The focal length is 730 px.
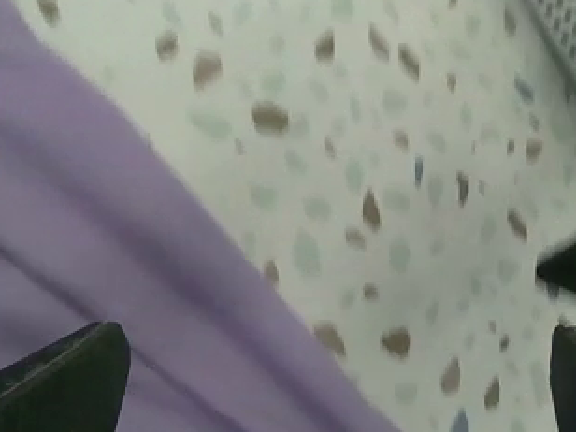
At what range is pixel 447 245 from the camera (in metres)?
0.401

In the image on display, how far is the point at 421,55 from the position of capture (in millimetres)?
437

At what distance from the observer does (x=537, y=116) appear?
48.1 cm

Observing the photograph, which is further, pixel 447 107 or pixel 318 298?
pixel 447 107

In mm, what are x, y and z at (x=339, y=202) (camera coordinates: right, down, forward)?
(27, -7, 369)

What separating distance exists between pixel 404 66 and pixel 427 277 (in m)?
0.128

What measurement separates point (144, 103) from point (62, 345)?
211 millimetres

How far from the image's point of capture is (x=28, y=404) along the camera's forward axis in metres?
0.111

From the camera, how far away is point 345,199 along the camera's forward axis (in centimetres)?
37.1

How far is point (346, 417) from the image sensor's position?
1.083 feet

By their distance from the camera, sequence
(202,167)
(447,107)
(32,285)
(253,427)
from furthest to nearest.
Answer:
(447,107) > (202,167) > (253,427) > (32,285)

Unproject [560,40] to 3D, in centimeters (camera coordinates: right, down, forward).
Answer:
(19.2, -12.5, 49.7)

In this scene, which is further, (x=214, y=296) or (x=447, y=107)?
(x=447, y=107)

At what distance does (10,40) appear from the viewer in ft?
0.990

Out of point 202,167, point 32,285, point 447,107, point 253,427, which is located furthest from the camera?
point 447,107

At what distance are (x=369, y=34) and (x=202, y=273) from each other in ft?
0.607

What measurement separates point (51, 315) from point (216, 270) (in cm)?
6.8

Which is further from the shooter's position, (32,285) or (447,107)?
(447,107)

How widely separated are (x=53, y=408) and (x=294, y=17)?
30.6 centimetres

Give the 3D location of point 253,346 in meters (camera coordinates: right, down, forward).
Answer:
(-0.014, 0.055, 0.312)

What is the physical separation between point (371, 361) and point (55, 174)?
0.543 feet

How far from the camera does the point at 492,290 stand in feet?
1.341

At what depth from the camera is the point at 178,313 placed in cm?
30.0
